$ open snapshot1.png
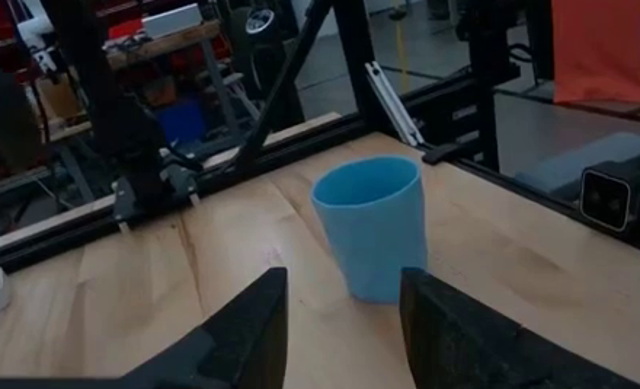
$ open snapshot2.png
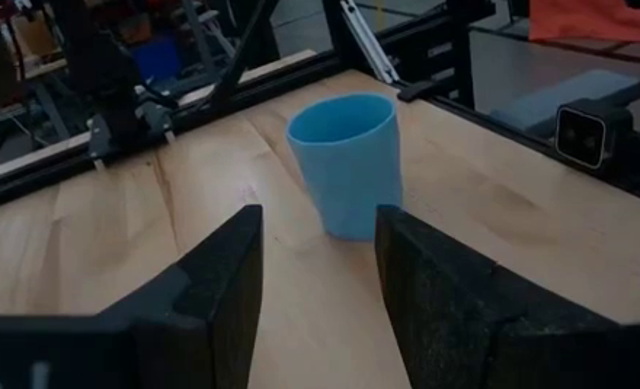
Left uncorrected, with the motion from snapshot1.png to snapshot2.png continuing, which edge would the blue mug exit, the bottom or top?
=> Top.
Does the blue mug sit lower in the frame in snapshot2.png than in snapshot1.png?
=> No.
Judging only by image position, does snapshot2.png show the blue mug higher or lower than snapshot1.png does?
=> Higher.
